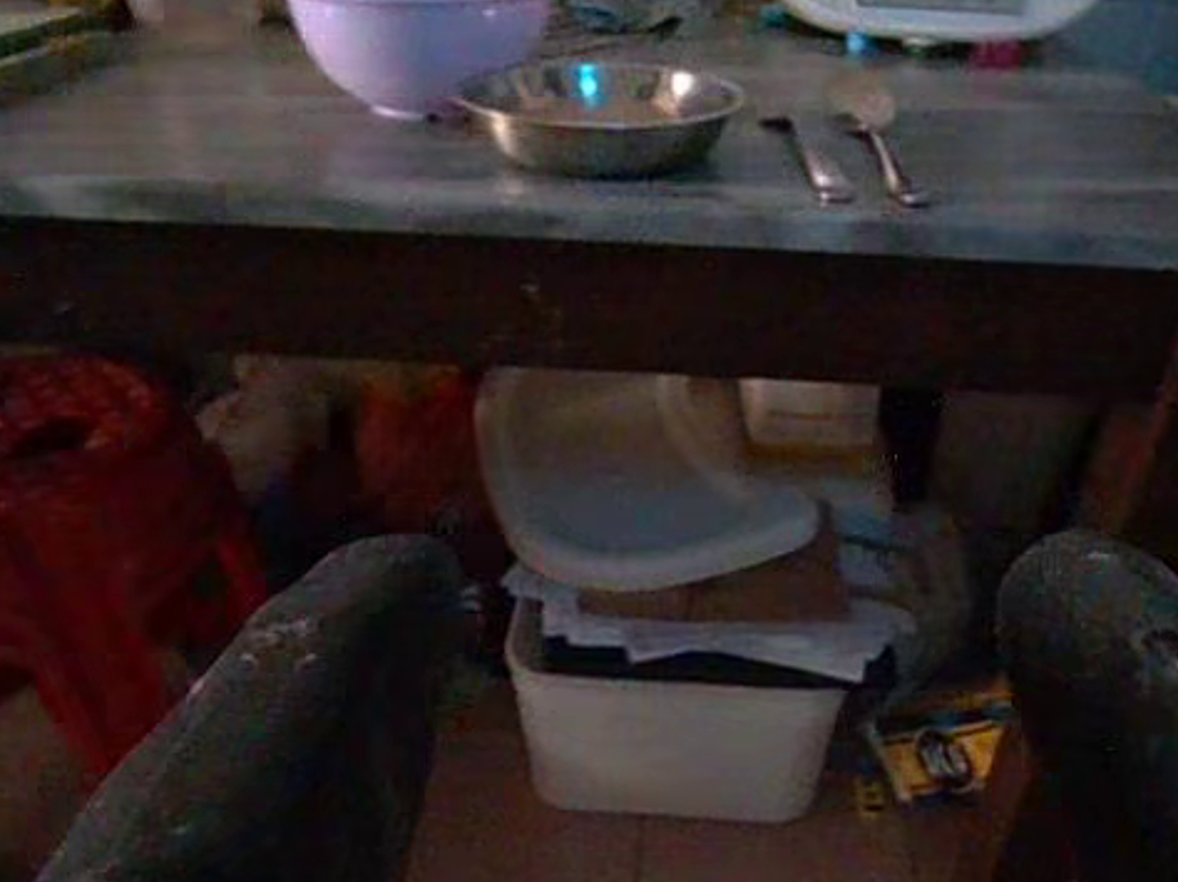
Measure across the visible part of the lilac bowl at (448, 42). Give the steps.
Physical size ~ 12.2 cm
Endpoints: (304, 42), (538, 42)
Apparent size = 538 - 304 = 234 px
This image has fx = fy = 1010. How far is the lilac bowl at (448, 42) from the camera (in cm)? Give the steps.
Depth = focal length * physical size / apparent size = 1010 * 12.2 / 234 = 52.7 cm
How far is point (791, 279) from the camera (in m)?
0.47
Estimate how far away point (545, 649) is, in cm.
91.2
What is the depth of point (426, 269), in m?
0.47
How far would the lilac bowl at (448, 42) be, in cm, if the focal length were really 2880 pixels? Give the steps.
Depth = focal length * physical size / apparent size = 2880 * 12.2 / 234 = 150.2 cm
